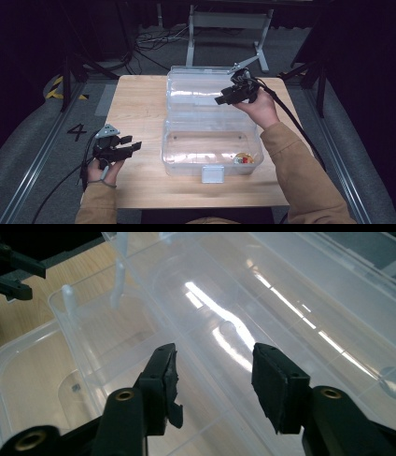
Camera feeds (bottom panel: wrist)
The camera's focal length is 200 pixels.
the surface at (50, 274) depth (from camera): 42 cm
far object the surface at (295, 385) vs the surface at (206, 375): The surface at (206, 375)
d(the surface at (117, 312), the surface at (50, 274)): 19 cm
